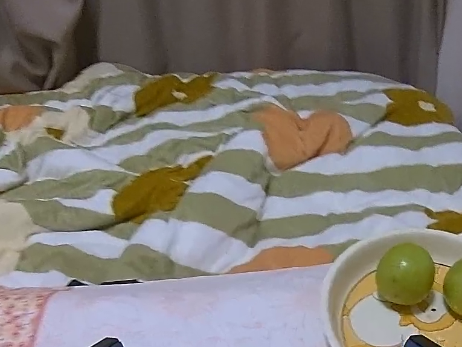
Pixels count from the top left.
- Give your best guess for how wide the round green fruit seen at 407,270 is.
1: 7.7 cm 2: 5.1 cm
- 2
